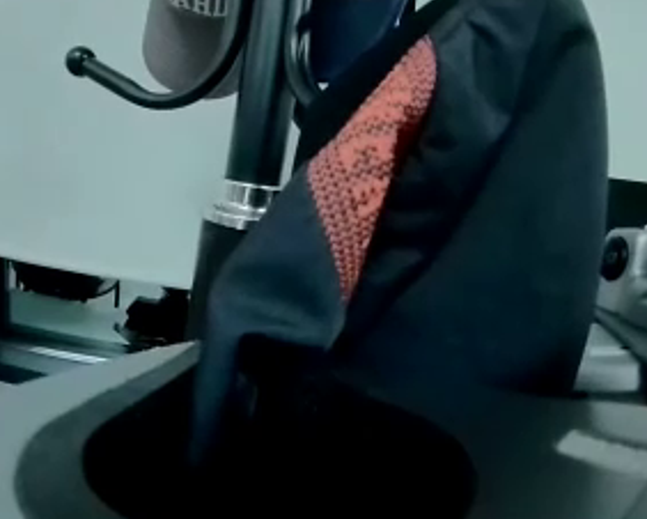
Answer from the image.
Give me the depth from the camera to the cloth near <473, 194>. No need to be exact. Approx. 98 millimeters.
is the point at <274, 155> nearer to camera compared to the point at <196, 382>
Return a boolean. False
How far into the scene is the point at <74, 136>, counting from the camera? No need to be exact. Approx. 414 millimeters.
